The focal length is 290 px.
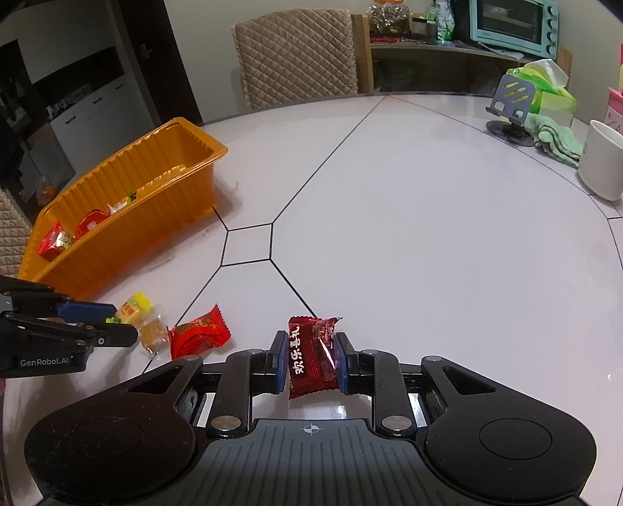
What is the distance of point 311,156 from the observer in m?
0.344

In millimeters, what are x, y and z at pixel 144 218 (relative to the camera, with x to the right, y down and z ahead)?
(-159, -49, 243)

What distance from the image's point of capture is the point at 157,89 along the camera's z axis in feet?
7.578

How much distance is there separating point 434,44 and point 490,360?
3.331ft

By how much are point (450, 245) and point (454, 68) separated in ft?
4.300

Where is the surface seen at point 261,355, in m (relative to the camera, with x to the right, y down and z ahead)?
(-0.017, 0.030, 0.097)

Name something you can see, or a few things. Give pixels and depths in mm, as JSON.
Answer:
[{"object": "dark red snack packet", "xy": [311, 356], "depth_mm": 131}, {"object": "quilted chair", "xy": [296, 59], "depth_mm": 860}]

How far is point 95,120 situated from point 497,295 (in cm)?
279.4

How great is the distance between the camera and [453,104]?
425 millimetres

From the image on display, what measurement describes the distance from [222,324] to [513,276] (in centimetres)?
22.6

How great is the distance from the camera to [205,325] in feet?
0.614

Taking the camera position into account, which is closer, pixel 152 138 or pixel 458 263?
pixel 458 263

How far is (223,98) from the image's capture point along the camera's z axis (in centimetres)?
118.5

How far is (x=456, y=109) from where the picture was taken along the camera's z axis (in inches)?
16.06

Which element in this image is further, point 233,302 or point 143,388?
point 233,302

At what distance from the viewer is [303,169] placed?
1.070ft

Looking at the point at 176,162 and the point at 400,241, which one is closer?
the point at 400,241

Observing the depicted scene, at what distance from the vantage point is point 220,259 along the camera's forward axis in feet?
0.831
